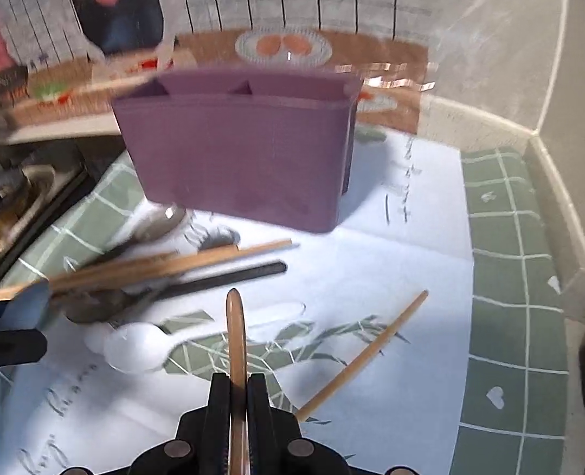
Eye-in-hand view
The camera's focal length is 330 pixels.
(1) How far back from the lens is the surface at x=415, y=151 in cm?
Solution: about 35.0 cm
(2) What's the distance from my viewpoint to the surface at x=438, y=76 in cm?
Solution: about 32.0 cm
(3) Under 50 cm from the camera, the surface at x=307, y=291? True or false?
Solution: true
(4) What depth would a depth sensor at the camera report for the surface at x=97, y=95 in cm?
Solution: about 45.7 cm
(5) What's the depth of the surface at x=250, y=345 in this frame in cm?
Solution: about 19.9 cm
